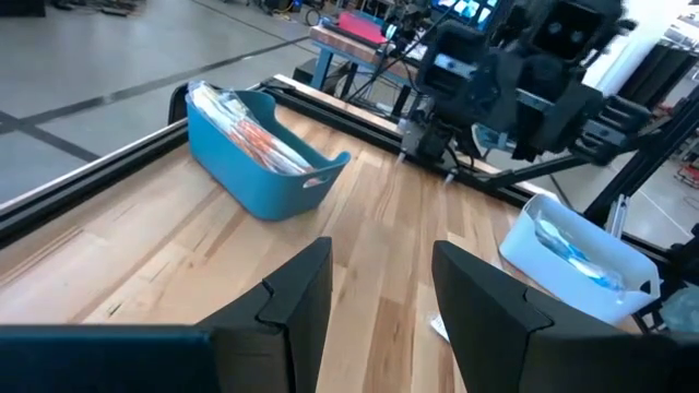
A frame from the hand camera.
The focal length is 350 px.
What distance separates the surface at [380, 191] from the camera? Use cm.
59.0 centimeters.
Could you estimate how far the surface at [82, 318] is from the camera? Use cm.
26.5 centimeters from the camera.
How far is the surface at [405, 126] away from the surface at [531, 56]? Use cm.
It comes to 54.3 centimeters.
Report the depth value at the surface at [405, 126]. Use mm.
Estimated at 835 millimeters.
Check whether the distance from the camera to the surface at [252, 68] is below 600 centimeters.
Yes
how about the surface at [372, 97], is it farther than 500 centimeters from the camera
No
